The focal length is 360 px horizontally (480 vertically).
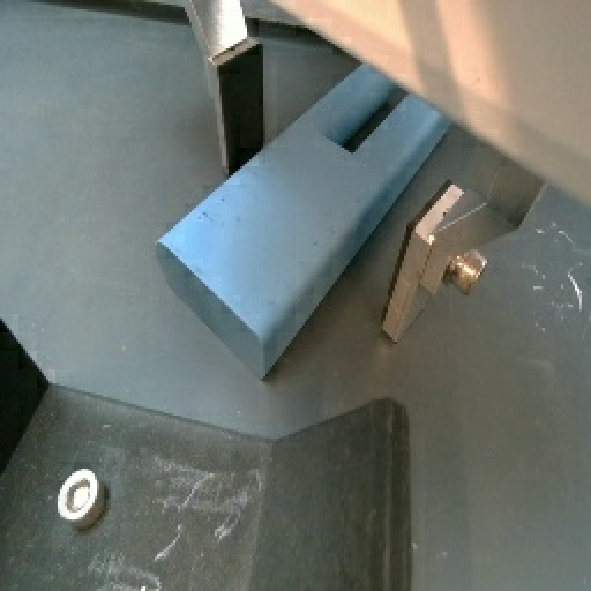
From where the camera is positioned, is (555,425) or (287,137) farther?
(287,137)

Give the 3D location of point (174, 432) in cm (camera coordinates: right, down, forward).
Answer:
(-3.3, 2.9, 10.3)

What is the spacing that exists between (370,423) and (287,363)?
0.049 m

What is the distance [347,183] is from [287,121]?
0.072m

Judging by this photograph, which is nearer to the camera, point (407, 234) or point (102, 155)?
point (407, 234)

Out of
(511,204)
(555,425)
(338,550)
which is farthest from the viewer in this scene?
(555,425)

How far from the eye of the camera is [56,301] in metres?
0.133

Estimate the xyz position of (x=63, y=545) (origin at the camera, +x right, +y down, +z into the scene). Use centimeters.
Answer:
(-5.5, 4.6, 8.8)

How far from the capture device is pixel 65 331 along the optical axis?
126 mm

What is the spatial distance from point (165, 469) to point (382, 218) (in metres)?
0.105

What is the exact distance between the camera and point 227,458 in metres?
0.100

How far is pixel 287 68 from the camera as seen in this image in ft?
0.729

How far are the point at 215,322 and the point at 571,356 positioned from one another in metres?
0.125

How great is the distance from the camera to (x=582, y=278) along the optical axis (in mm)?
145

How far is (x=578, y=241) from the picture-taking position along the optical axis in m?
0.156

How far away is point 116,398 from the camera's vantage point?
0.115 meters

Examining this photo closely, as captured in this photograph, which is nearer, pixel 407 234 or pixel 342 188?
pixel 407 234

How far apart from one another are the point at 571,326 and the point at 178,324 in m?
0.145

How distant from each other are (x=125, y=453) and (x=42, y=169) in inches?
4.97

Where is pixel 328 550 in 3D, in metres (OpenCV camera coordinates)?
(0.008, 0.038, 0.072)

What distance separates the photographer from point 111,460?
9.9 cm

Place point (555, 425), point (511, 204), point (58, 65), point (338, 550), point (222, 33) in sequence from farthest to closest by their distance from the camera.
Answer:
1. point (58, 65)
2. point (222, 33)
3. point (555, 425)
4. point (511, 204)
5. point (338, 550)

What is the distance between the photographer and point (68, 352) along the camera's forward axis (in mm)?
123
